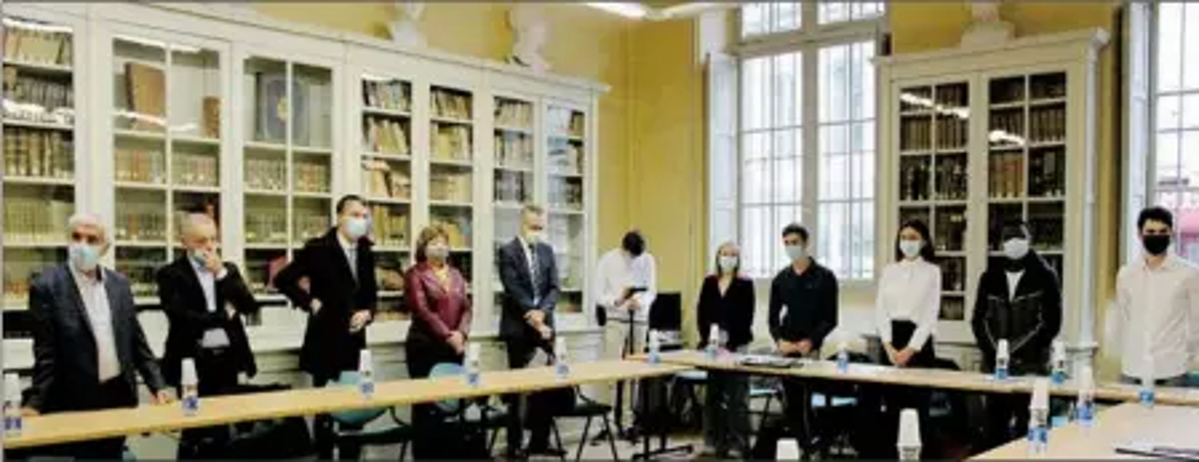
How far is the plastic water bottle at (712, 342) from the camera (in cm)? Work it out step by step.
Opposite edges: (717, 324), (710, 357)
True size ≈ 19.5 cm
Size in the image = √((717 - 710)² + (357 - 324)²) = 34 px
Focal length ≈ 1000 px
Depth = focal length × true size / size in the image = 1000 × 19.5 / 34 = 573.5 cm
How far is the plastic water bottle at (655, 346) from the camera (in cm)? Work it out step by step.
Opposite edges: (654, 329), (653, 363)
True size ≈ 18.9 cm
Size in the image = √((654 - 653)² + (363 - 329)²) = 34 px
Depth = focal length × true size / size in the image = 1000 × 18.9 / 34 = 555.9 cm
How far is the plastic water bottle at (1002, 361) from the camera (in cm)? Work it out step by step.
Opposite edges: (1002, 338), (1001, 379)
True size ≈ 18.8 cm
Size in the image = √((1002 - 1001)² + (379 - 338)²) = 41 px
Depth = focal length × true size / size in the image = 1000 × 18.8 / 41 = 458.5 cm
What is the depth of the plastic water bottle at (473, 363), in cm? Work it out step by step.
Opposite edges: (473, 342), (472, 385)
True size ≈ 19.9 cm
Size in the image = √((473 - 472)² + (385 - 342)²) = 43 px
Depth = focal length × true size / size in the image = 1000 × 19.9 / 43 = 462.8 cm
